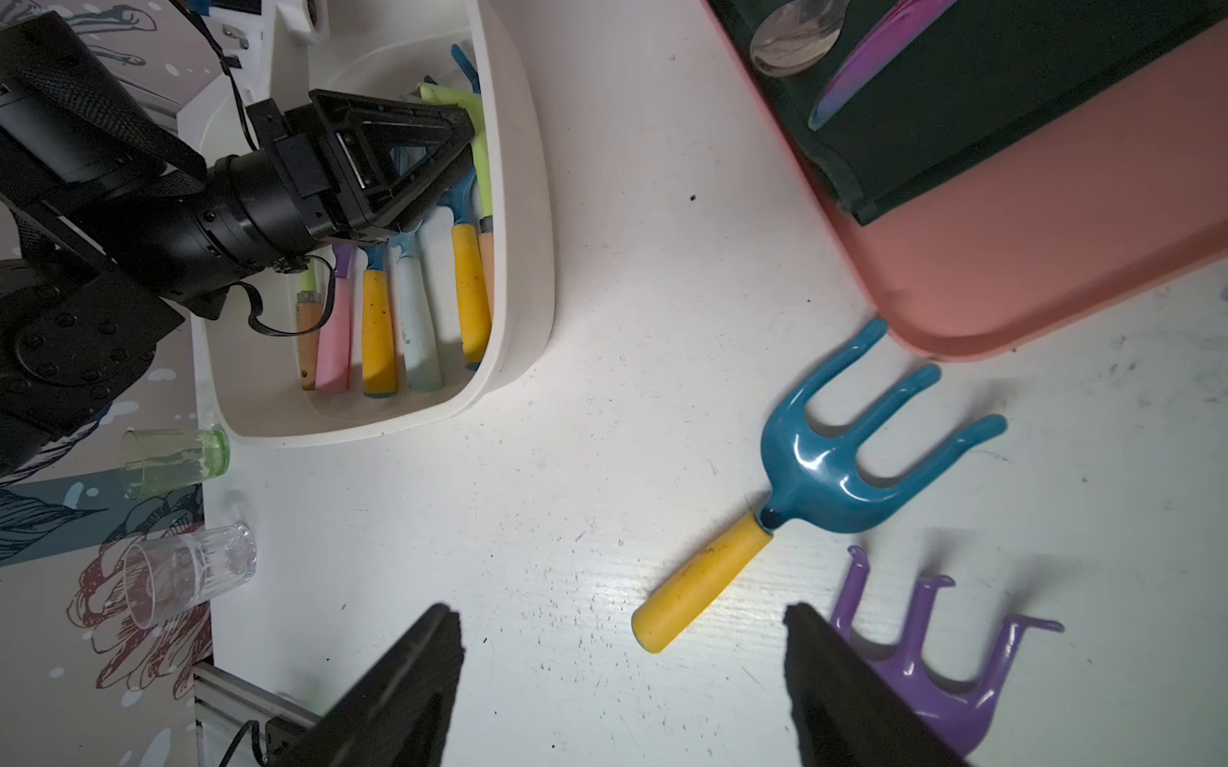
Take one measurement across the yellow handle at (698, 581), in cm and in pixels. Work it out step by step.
True size ≈ 9.7 cm
Endpoints: (638, 640), (759, 524)
Size in pixels = √((759 - 638)² + (640 - 524)²) = 168 px
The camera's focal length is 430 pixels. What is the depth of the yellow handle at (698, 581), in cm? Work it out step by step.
Distance = focal length × true size / size in pixels = 430 × 9.7 / 168 = 24.8 cm
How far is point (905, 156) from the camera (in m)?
0.191
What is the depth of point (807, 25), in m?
0.216
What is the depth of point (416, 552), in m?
0.379
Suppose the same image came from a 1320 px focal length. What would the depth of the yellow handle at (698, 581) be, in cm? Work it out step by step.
Distance = focal length × true size / size in pixels = 1320 × 9.7 / 168 = 76.2 cm
